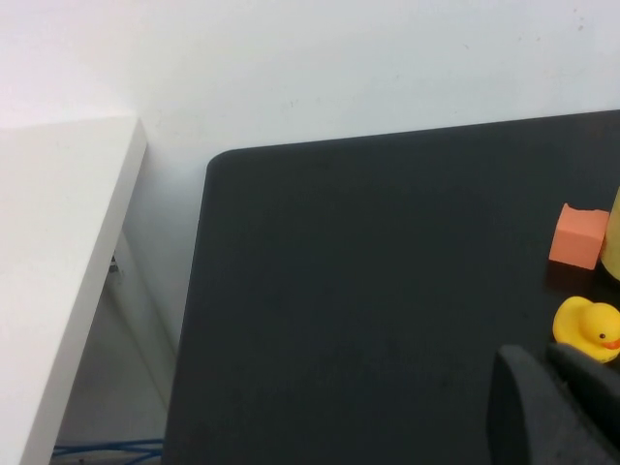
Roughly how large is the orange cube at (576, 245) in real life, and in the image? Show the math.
Physical size: about 5.1 cm
Opposite edges: (571, 265), (585, 210)
Size in the image = sqrt((585 - 571)^2 + (265 - 210)^2) = 57 px
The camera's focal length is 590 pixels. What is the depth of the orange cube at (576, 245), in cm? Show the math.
Depth = focal length * physical size / size in the image = 590 * 5.1 / 57 = 52.8 cm
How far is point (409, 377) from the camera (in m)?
0.464
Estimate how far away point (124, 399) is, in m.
1.184
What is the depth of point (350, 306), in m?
0.529
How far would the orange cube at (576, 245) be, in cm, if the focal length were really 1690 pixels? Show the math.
Depth = focal length * physical size / size in the image = 1690 * 5.1 / 57 = 151.2 cm
